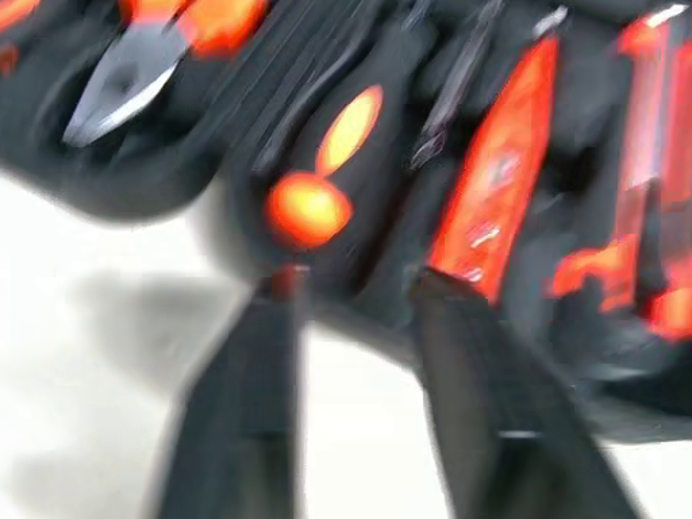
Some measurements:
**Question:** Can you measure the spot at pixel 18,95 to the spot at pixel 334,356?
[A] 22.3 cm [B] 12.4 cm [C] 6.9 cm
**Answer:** B

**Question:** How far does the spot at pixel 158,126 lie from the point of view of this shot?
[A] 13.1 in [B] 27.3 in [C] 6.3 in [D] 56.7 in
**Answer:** C

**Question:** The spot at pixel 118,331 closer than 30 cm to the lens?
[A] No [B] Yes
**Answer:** B

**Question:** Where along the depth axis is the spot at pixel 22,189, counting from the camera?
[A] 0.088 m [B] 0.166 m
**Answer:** B

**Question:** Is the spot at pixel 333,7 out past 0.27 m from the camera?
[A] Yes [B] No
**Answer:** B

